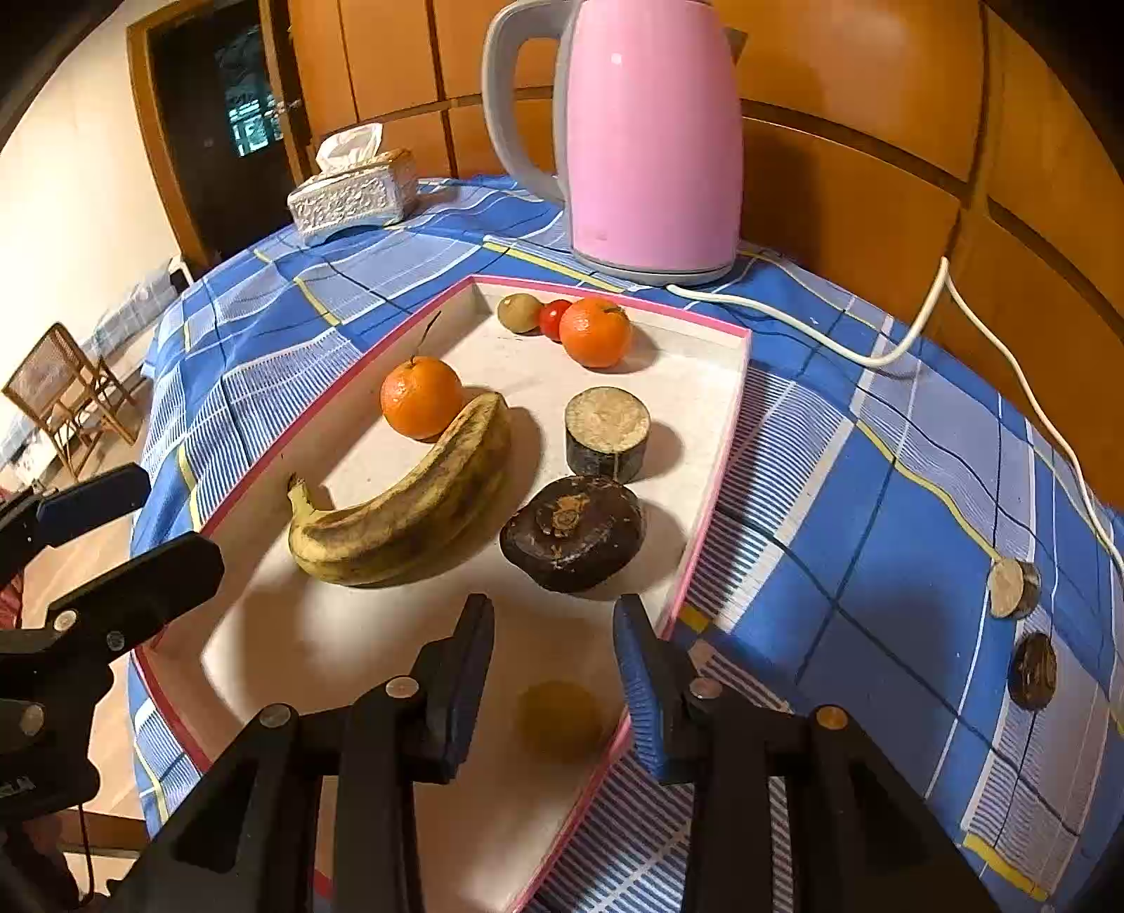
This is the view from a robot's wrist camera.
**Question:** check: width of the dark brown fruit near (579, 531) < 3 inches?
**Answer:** yes

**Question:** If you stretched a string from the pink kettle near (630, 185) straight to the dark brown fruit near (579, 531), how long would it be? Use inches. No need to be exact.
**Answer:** 10

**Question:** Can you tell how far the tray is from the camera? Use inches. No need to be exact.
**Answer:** 6

